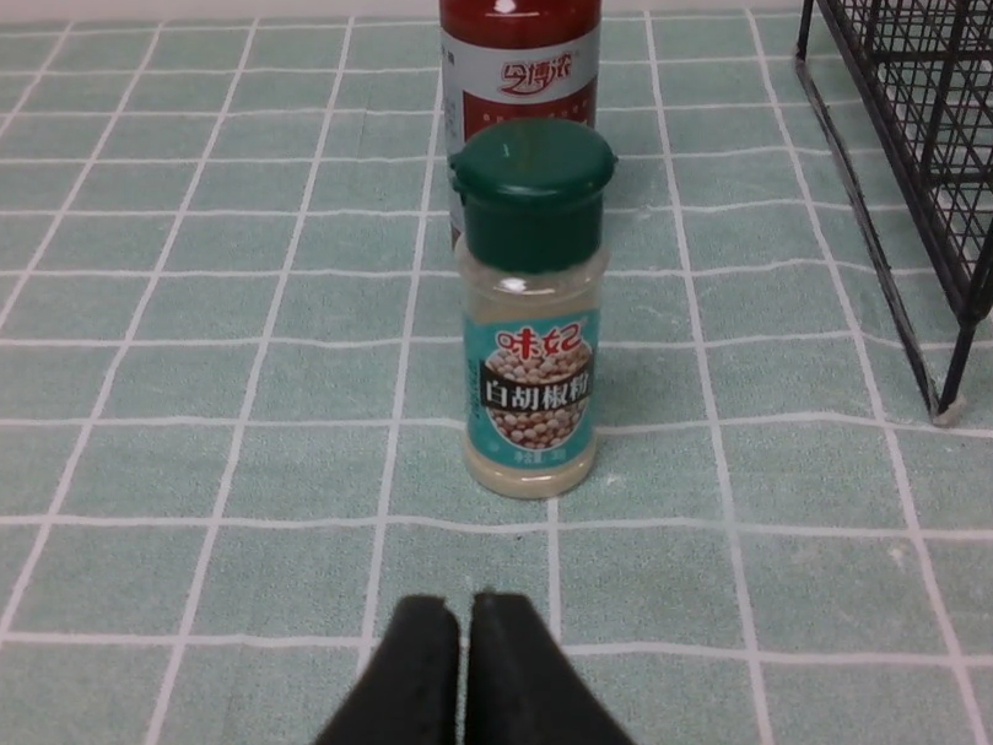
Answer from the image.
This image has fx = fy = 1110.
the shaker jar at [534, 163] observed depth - 25.2 centimeters.
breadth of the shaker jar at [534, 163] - 3.4 centimeters.
